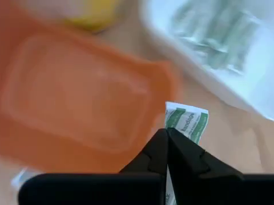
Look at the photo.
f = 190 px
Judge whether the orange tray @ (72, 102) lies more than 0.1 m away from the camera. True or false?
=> true
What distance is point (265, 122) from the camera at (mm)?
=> The range from the camera to point (265, 122) is 269 mm.
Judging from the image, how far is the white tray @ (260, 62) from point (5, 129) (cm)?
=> The white tray @ (260, 62) and point (5, 129) sit about 35.1 cm from each other.
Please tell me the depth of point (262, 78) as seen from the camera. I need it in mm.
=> Point (262, 78) is at a depth of 254 mm.
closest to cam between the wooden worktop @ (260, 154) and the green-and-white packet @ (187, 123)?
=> When the wooden worktop @ (260, 154) and the green-and-white packet @ (187, 123) are compared by distance to the camera, the closer is the green-and-white packet.
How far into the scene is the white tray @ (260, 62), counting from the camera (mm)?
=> The white tray @ (260, 62) is at a depth of 258 mm.
